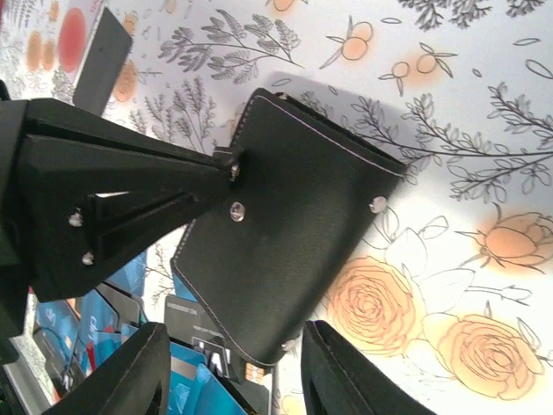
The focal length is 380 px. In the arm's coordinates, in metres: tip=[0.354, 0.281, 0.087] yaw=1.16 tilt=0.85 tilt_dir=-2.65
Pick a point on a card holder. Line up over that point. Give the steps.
Card holder: pixel (258, 261)
Spot straight below the gripper: (369, 296)
Error right in the picture ≈ -0.041 m
Error up in the picture ≈ 0.013 m
Picture right, in the arm's axes = (cos(yaw), sin(yaw)) = (cos(1.16), sin(1.16)) = (0.399, 0.917)
Picture up, in the arm's axes = (-sin(yaw), cos(yaw)) = (-0.917, 0.399)
Move = error right · picture right + error up · picture up = -0.041 · (0.399, 0.917) + 0.013 · (-0.917, 0.399) = (-0.028, -0.032) m
Target = tip + move = (0.354, 0.281) + (-0.028, -0.032) = (0.326, 0.249) m
Length of the move = √((-0.028)² + (-0.032)²) = 0.043 m
Lined up before the move (within 0.02 m)? 0.043 ≥ 0.02, so no
